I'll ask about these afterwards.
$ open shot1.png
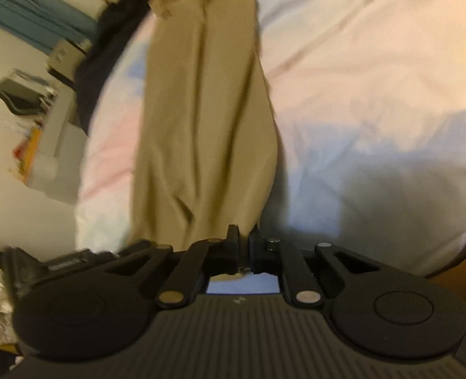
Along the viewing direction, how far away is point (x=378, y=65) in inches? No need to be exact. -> 5 inches
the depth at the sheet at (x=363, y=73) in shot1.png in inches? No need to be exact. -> 6 inches
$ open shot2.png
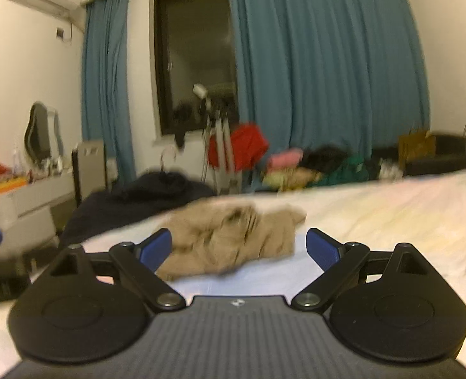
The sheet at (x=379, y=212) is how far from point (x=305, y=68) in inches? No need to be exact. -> 53 inches
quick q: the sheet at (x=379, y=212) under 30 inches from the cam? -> Yep
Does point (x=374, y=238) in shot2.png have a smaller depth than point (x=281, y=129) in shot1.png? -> Nope
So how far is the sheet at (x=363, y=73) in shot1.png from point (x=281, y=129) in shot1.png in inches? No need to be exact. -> 3 inches
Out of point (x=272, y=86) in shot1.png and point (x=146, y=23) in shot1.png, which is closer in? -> Point (x=272, y=86) in shot1.png
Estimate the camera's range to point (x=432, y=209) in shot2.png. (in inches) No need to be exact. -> 18 inches
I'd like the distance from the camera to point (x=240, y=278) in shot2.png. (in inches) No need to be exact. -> 15 inches
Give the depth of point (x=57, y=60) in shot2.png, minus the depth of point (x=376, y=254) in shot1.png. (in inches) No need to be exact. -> 48 inches
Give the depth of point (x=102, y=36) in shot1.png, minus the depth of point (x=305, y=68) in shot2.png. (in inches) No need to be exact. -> -40 inches
